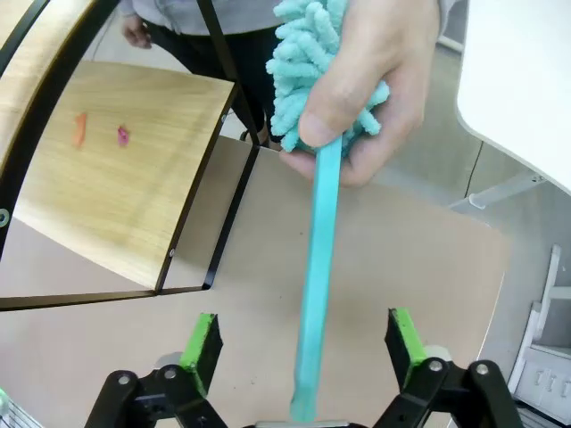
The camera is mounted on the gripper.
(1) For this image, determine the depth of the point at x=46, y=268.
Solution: 42.9 centimeters
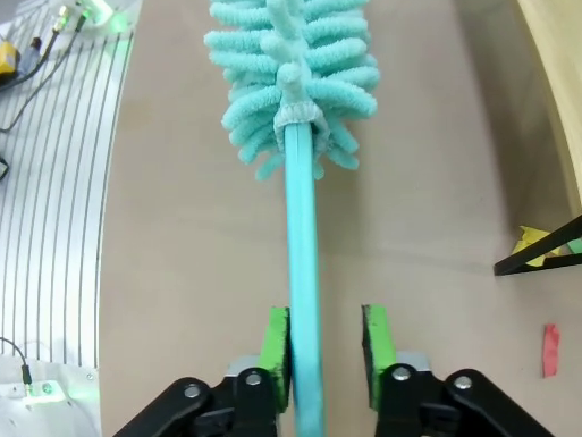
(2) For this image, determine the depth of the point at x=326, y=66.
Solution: 13.6 centimeters
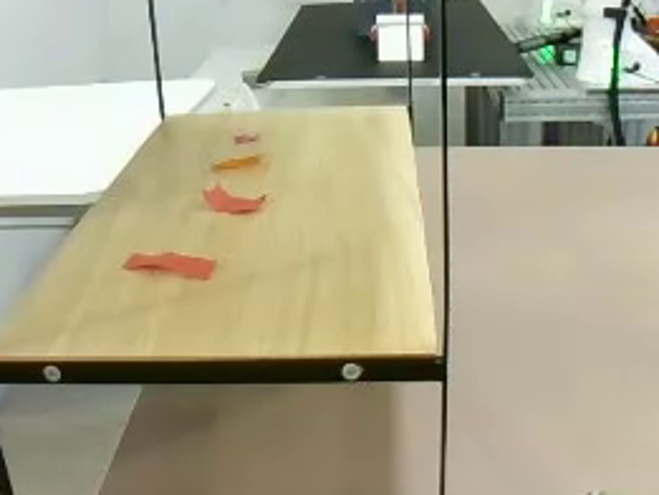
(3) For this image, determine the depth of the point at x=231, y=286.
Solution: 42.7 centimeters
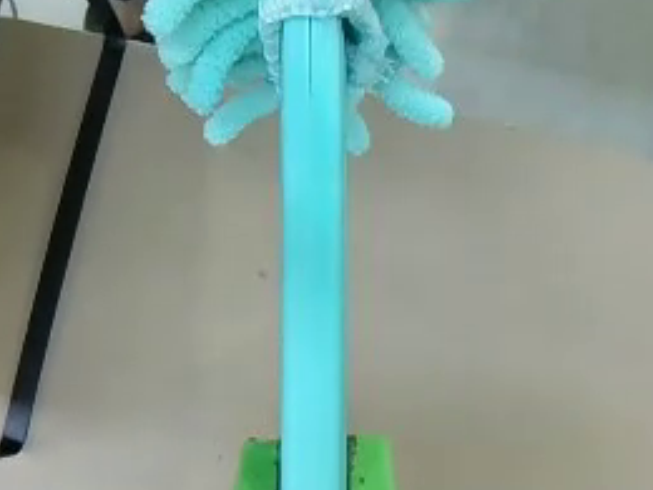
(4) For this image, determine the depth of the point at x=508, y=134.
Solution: 42.9 centimeters
